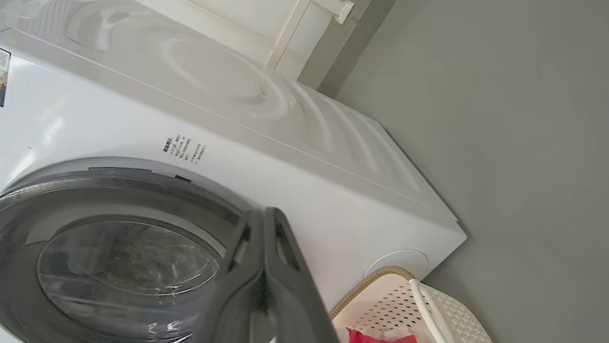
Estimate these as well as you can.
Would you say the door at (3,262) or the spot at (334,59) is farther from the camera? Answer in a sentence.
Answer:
Ranking the door at (3,262) and the spot at (334,59) by depth, the farther comes out as the spot at (334,59).
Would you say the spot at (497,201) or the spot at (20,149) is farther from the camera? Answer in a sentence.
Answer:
Ranking the spot at (497,201) and the spot at (20,149) by depth, the farther comes out as the spot at (497,201).
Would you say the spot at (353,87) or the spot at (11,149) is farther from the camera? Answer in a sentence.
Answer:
Ranking the spot at (353,87) and the spot at (11,149) by depth, the farther comes out as the spot at (353,87).
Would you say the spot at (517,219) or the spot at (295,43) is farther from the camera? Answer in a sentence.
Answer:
Ranking the spot at (517,219) and the spot at (295,43) by depth, the farther comes out as the spot at (295,43).
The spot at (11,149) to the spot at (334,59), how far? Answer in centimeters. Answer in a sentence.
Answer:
Taking depth into account, the spot at (11,149) and the spot at (334,59) are 101.0 centimetres apart.
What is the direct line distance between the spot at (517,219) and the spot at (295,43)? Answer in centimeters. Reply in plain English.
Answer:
Straight-line distance, the spot at (517,219) to the spot at (295,43): 100.2 centimetres.
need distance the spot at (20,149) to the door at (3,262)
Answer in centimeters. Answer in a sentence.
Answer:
From the spot at (20,149) to the door at (3,262) it is 16.9 centimetres.
